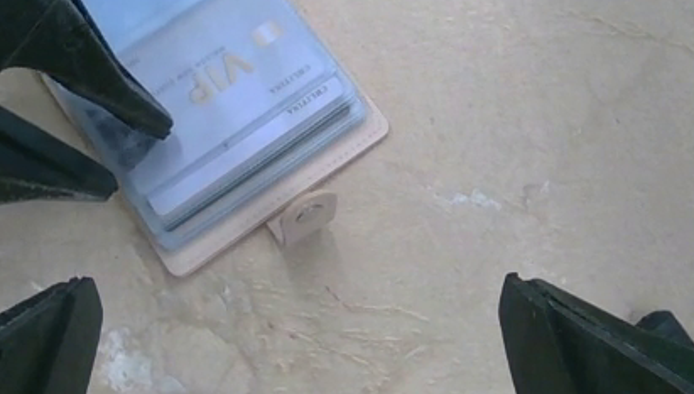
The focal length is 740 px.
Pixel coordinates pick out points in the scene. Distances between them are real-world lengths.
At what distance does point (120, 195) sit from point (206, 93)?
54 millimetres

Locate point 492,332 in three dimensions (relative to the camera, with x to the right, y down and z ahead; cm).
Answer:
(5.5, 5.2, 29.2)

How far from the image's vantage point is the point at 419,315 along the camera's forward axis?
29.1 centimetres

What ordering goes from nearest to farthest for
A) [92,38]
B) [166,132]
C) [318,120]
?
[92,38] < [166,132] < [318,120]

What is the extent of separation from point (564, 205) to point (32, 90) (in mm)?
221

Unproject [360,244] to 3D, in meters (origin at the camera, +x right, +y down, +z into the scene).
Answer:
(0.005, 0.018, 0.292)

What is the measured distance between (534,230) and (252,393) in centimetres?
12.7

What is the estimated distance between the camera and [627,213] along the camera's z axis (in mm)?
302

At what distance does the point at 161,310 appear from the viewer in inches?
11.17

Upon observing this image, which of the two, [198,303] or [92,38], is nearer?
[92,38]

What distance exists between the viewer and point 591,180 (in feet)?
0.993

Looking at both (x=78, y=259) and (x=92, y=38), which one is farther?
(x=78, y=259)

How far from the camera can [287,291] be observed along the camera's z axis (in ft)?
0.945

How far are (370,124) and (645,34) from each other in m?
0.126

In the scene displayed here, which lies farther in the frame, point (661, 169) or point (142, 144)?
point (661, 169)

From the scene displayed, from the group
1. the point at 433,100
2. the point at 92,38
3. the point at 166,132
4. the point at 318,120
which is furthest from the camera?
the point at 433,100

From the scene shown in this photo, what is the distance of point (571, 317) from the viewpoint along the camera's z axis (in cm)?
11.5

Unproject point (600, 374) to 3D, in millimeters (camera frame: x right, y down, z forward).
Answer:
(34, 24, 103)

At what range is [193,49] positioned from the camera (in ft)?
0.927

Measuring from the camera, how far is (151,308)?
0.283m

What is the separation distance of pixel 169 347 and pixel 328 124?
0.343 feet

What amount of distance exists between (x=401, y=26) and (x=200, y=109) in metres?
0.092

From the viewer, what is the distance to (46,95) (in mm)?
290
